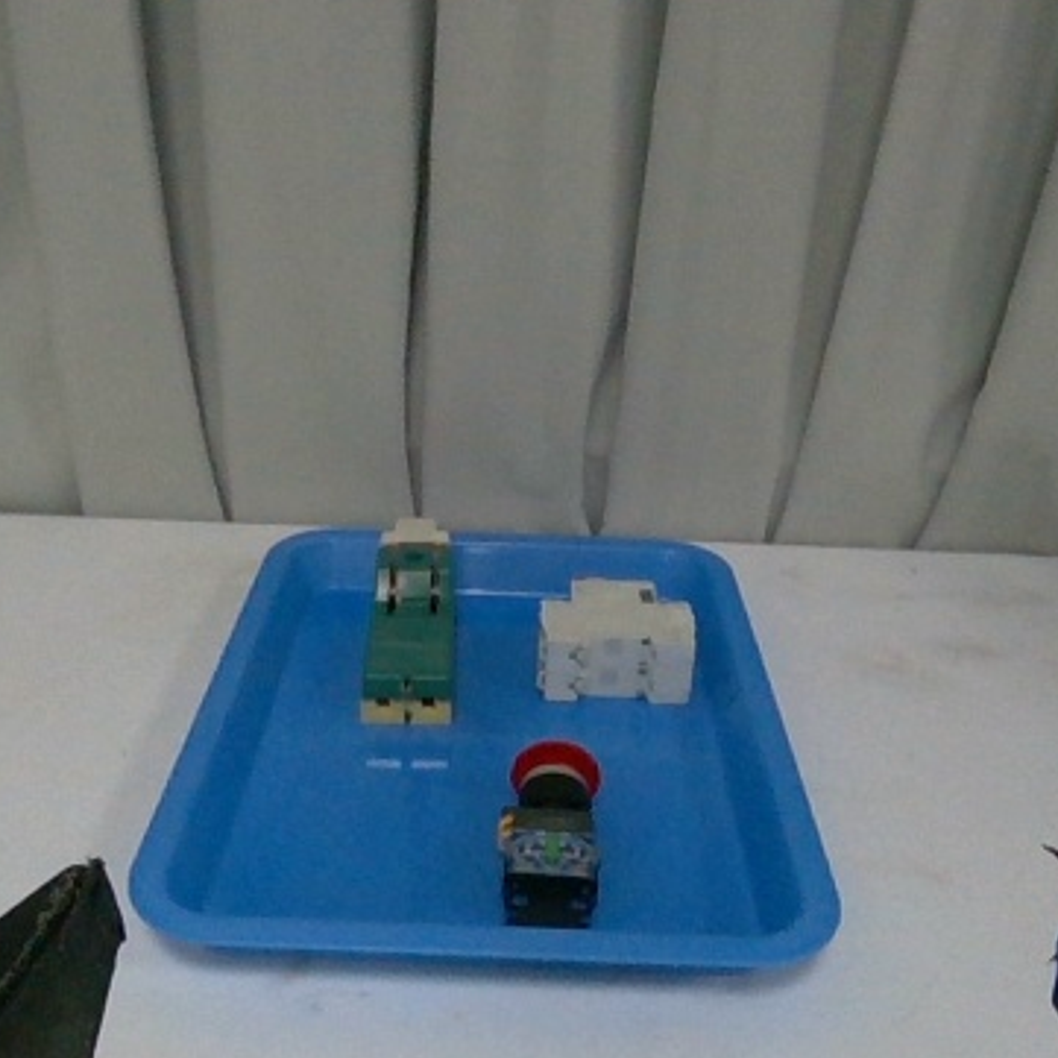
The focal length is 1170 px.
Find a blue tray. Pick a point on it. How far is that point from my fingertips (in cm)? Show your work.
Where the fingertips would meet: at (570, 876), depth ≈ 10.2 cm
Blue tray: at (297, 848), depth ≈ 48.9 cm
Forward = object depth − fingertip depth = 48.9 − 10.2 = 38.7 cm
Right of the fingertips ≈ -8.0 cm
Down from the fingertips ≈ 7.0 cm
Distance = √(forward² + right² + down²) = √(38.7² + (-8.0)² + 7.0²) = 40.1 cm
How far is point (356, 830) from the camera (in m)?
0.498
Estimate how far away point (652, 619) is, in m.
0.583
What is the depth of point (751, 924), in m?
0.452
